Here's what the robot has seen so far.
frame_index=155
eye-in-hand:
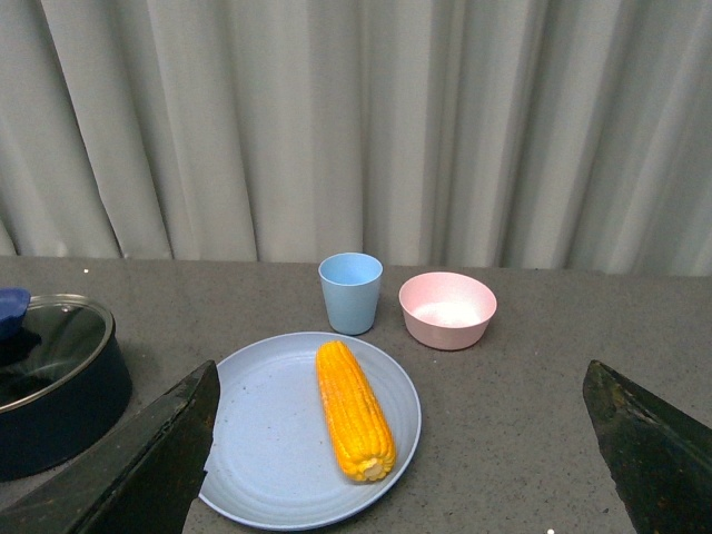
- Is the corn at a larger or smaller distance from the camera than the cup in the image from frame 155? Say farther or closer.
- Closer
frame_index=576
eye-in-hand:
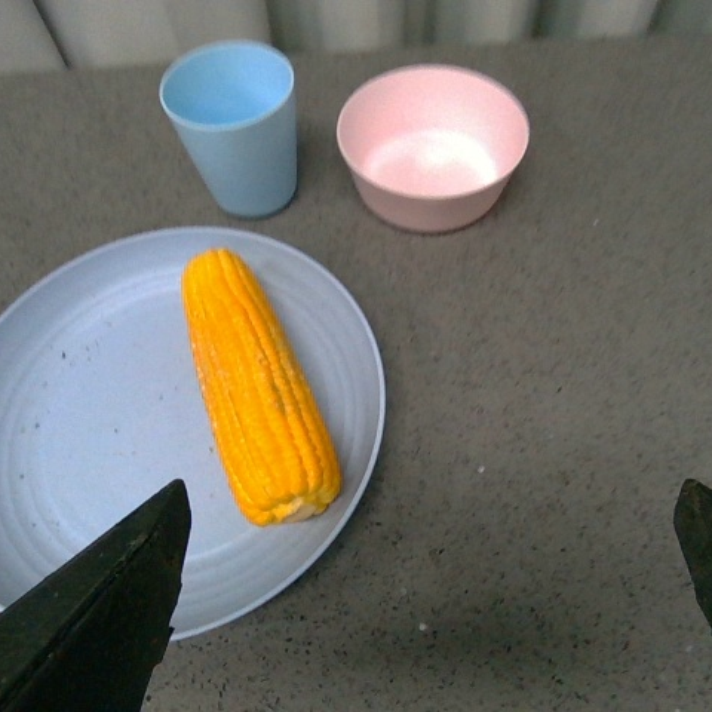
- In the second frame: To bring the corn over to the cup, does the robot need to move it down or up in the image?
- Up
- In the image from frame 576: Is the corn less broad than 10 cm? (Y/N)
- Y
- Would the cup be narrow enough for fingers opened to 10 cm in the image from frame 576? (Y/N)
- Y
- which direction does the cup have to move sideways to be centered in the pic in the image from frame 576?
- Right
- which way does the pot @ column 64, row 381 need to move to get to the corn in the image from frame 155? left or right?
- Right
